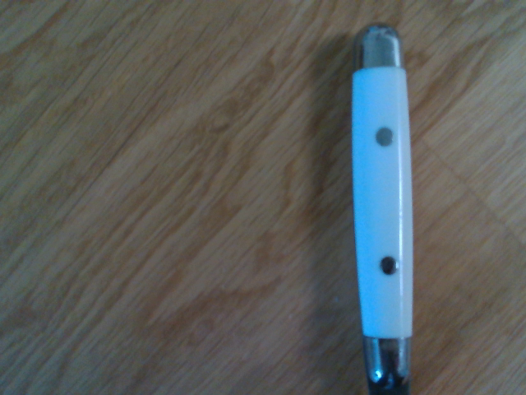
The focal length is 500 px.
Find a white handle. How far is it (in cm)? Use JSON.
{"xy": [380, 113], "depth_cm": 13.7}
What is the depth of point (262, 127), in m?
0.150
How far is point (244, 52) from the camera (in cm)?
15.1
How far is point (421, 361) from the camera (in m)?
0.146
